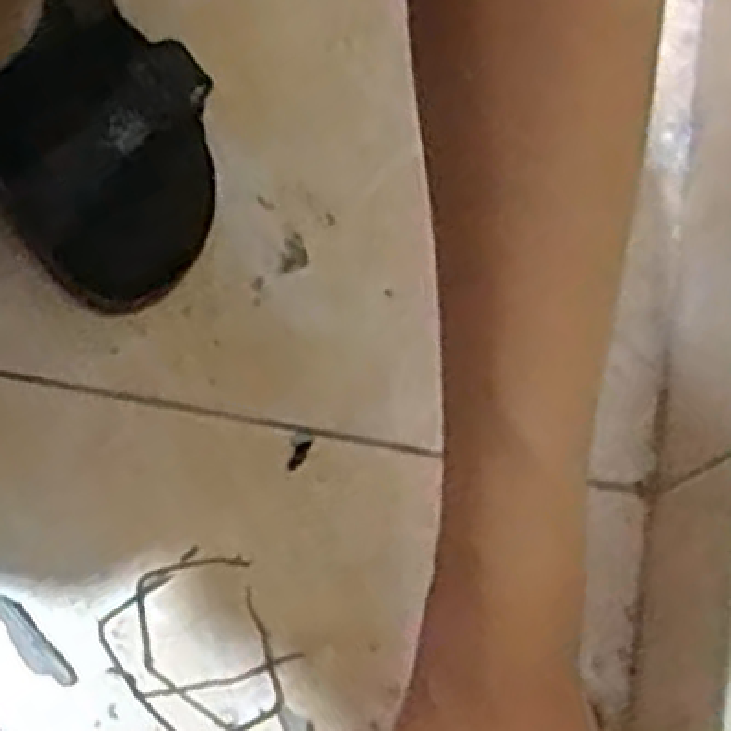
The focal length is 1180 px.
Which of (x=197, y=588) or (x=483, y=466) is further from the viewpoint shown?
(x=197, y=588)

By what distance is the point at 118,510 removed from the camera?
54.2 cm

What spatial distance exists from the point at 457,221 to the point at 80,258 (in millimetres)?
276

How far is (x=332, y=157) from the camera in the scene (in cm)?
60.3

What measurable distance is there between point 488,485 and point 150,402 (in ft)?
0.91

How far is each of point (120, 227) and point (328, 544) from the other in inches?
7.04

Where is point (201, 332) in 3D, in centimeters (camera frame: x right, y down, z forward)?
(-8.1, -1.6, 57.5)

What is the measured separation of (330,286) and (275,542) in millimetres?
131

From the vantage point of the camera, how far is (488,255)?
31.4cm

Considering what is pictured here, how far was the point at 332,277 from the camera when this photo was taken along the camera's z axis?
0.59m

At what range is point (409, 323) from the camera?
1.904 feet

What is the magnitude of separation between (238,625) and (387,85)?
0.29 m

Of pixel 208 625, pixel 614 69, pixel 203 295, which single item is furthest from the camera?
pixel 203 295

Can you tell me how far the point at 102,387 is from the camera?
0.56m

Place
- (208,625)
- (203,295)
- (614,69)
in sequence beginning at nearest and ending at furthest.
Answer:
(614,69) < (208,625) < (203,295)

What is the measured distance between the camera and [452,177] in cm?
33.1

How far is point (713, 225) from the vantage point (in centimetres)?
56.7

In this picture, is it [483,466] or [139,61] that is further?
[139,61]

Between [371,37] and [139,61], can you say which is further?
[371,37]

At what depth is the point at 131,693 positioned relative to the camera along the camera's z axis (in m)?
0.52

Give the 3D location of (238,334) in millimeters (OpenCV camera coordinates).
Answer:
(-63, -15, 577)

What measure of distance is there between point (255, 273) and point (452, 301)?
0.26 meters

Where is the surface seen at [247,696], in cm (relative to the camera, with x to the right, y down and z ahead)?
(-5.2, 14.7, 52.2)
